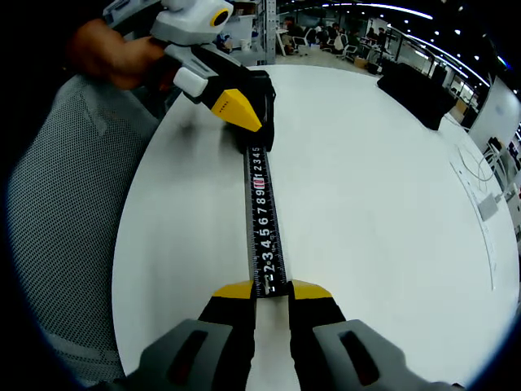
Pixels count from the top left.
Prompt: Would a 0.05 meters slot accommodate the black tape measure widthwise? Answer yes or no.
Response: yes

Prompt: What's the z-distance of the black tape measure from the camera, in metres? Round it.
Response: about 0.12 meters

